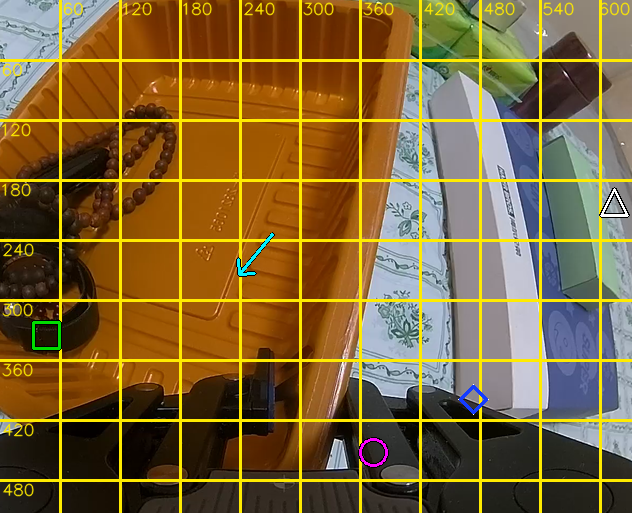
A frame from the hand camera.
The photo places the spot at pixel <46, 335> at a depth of 14.6 centimeters.
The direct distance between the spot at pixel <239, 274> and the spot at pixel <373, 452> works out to 13.7 centimeters.
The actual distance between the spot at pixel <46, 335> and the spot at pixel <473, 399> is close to 28.0 centimeters.
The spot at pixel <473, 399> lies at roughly 27.2 centimeters from the camera.
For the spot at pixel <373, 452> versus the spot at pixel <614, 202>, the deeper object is the spot at pixel <614, 202>.
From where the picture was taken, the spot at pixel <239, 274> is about 19.0 centimeters away.
